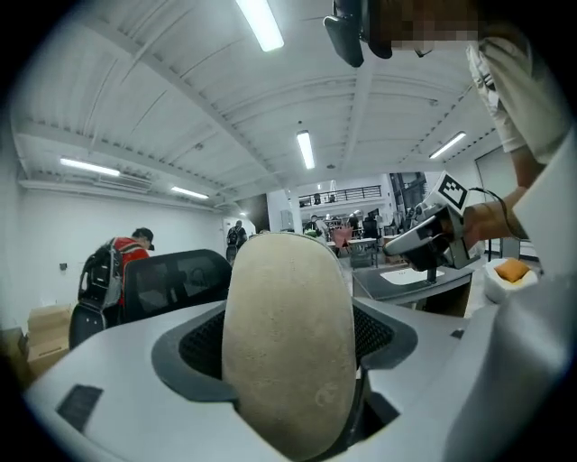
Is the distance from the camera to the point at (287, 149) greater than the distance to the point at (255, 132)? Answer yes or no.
yes
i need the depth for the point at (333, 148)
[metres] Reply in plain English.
Seen from the camera, the point at (333, 148) lies at a depth of 2.63 metres.
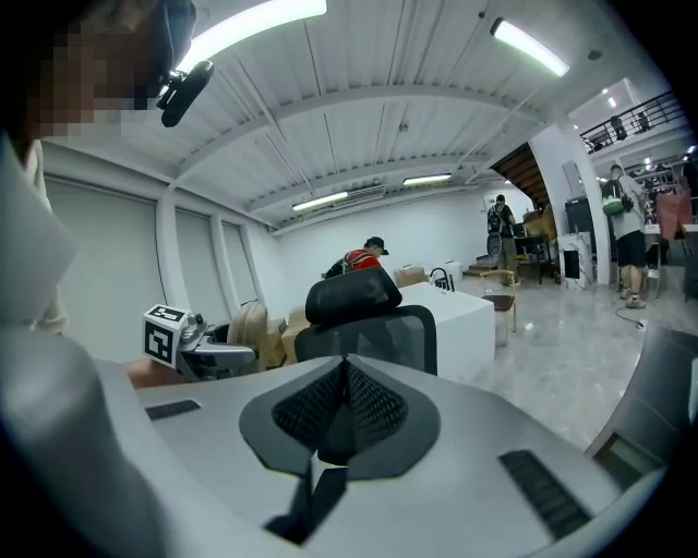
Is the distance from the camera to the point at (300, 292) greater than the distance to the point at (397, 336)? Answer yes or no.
yes
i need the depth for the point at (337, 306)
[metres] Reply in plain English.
Seen from the camera, the point at (337, 306) lies at a depth of 0.61 metres.
